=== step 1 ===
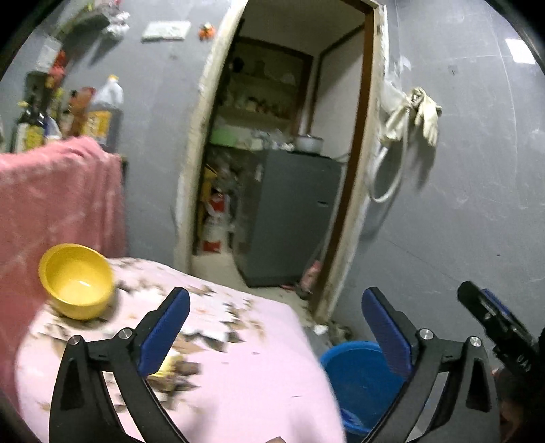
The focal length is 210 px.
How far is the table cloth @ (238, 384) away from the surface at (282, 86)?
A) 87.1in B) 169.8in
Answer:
A) 87.1in
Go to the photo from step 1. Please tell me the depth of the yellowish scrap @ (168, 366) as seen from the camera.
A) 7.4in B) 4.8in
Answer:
A) 7.4in
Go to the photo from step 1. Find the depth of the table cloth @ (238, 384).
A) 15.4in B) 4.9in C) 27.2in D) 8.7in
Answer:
D) 8.7in
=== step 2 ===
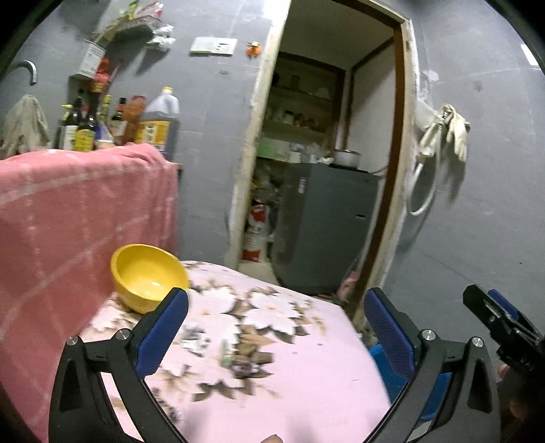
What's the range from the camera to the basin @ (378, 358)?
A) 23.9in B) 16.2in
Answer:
B) 16.2in
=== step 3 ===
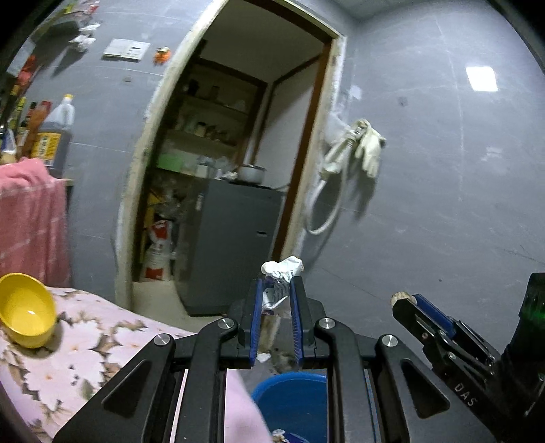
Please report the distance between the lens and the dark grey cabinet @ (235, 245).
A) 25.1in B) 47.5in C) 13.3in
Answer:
B) 47.5in
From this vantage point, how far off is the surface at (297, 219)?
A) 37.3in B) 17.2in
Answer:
A) 37.3in
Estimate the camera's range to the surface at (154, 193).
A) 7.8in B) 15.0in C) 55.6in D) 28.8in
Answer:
C) 55.6in
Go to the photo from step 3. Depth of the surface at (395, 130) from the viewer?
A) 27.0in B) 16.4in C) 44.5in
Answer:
A) 27.0in
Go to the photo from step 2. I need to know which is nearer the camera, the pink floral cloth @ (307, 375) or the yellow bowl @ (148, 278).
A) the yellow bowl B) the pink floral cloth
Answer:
B) the pink floral cloth
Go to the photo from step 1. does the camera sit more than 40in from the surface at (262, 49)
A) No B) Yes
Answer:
B) Yes
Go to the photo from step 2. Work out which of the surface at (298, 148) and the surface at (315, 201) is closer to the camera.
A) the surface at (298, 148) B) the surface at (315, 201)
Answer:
B) the surface at (315, 201)
